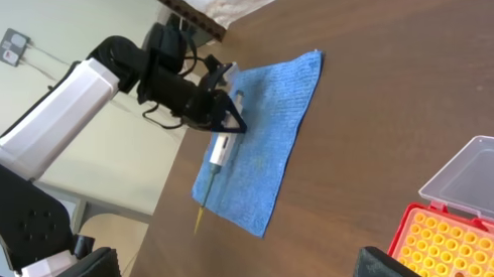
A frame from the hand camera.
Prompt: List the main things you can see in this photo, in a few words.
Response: Robot arm, pipette, blue cloth, tip box, brown table, wall socket

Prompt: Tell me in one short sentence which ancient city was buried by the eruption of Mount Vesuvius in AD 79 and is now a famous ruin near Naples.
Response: The Roman city of Pompeii was buried by that eruption.

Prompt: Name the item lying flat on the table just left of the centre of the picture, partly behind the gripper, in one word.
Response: Cloth

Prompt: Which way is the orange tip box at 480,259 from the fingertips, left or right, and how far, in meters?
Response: Laterally, the orange tip box at 480,259 lies away from the gripper tips by 0.156 metres right.

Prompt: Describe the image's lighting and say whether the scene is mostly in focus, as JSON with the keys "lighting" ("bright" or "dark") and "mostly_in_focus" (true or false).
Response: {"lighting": "bright", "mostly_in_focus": true}

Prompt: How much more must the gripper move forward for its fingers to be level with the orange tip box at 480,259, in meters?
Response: To be level with the orange tip box at 480,259, the gripper must still advance 0.082 metres.

